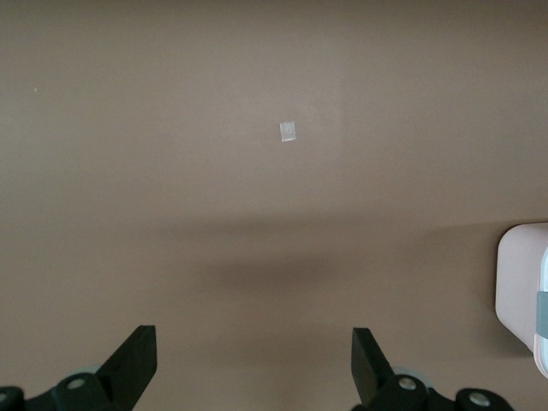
the small pale tag seen at (289,130) depth (from camera) (centimetres): 53.4
the box seen at (519,287) depth (from camera) (centimetres): 51.0
the spot at (324,222) depth (from camera) (centimetres): 56.3
the spot at (337,56) depth (from camera) (centimetres): 51.4
the spot at (229,329) depth (from camera) (centimetres): 59.9
the spot at (365,72) depth (from camera) (centimetres): 51.8
lens-to-spot at (223,145) distance (centimetres): 53.9
